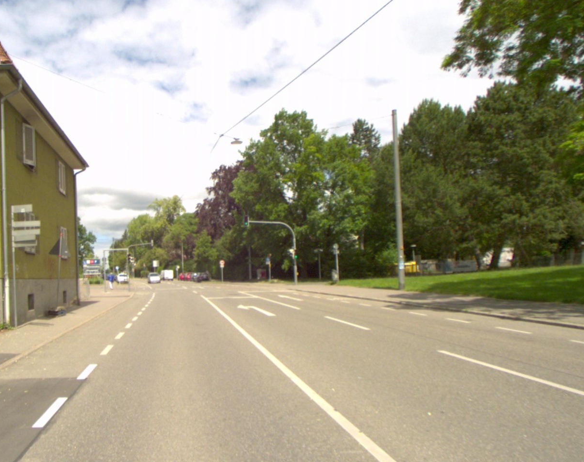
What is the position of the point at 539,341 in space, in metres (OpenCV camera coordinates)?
(4.94, 2.38, 10.76)

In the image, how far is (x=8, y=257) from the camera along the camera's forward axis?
1062 cm

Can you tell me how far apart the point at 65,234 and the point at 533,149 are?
35156 mm

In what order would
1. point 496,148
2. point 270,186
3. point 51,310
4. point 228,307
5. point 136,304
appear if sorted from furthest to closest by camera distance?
point 270,186
point 496,148
point 136,304
point 228,307
point 51,310

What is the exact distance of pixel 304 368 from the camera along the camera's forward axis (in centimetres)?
731

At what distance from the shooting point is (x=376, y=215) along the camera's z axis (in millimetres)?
44870

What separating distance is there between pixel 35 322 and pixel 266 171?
121 feet

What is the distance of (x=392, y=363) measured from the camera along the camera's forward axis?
7.90m

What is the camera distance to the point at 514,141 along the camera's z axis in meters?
40.7

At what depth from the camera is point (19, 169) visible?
467 inches

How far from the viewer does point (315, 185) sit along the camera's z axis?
48669 mm

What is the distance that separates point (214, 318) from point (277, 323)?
2.55m

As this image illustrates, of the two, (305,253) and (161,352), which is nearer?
(161,352)

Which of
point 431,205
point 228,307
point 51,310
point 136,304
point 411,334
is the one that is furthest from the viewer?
point 431,205

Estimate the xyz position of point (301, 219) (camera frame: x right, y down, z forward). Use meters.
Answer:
(0.45, -1.24, 54.90)

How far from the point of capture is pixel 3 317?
32.8ft

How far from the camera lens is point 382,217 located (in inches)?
1769

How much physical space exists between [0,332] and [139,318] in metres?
5.29

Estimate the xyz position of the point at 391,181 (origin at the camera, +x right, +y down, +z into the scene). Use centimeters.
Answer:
(791, -416, 4278)

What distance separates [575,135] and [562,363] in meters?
8.75

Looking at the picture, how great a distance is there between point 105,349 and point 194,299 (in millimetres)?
14787

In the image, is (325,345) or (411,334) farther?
(411,334)

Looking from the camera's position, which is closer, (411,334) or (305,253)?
(411,334)
